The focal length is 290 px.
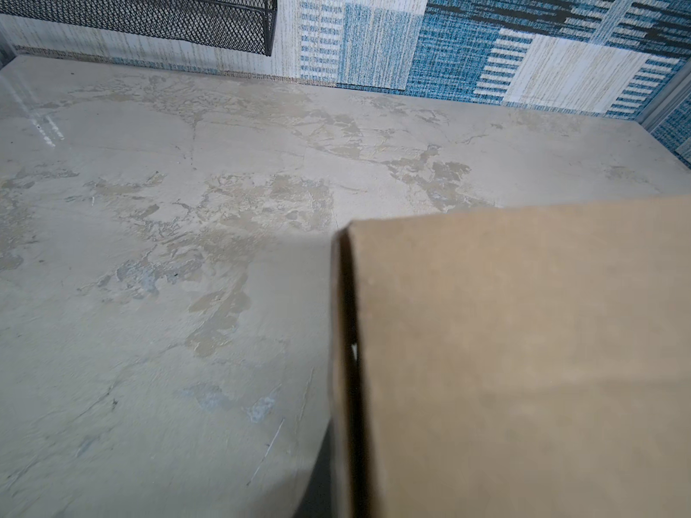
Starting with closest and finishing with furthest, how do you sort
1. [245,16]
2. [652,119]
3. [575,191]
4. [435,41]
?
[245,16], [575,191], [435,41], [652,119]

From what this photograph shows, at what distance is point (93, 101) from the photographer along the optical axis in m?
0.384

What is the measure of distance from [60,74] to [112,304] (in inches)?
14.89

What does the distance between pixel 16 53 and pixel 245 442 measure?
60.3 centimetres

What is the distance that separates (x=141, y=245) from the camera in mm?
278

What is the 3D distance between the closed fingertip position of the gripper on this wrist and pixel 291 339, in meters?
0.159

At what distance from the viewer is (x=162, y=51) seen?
0.458 metres

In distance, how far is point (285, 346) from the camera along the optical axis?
243 mm

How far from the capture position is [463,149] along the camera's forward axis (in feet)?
1.449

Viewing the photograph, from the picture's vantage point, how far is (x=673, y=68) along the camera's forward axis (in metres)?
0.547

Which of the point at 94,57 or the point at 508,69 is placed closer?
the point at 94,57

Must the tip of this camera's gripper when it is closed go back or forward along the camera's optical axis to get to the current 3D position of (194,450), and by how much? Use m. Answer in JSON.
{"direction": "forward", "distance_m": 0.103}

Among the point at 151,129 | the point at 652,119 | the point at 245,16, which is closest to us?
the point at 245,16

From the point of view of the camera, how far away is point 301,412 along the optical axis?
0.718 feet

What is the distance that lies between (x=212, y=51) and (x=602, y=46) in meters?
0.695

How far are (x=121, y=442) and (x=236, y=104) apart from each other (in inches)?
15.49

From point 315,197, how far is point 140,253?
0.584 ft

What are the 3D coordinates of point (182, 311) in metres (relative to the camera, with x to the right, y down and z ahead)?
(-0.135, 0.041, 0.249)

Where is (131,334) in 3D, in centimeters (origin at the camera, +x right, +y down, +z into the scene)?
(-16.6, 5.5, 23.3)

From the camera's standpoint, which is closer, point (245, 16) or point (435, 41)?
point (245, 16)

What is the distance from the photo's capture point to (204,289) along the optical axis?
0.262 meters

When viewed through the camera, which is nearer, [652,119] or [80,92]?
[80,92]

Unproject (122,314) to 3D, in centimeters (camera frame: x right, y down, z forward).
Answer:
(-17.8, 4.1, 24.2)

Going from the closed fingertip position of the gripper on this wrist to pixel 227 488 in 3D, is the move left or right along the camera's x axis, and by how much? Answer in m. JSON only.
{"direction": "left", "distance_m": 0.077}

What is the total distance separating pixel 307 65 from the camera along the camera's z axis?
0.495 metres

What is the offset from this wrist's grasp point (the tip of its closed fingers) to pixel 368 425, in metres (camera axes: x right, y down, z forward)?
(0.001, -0.027, -0.055)
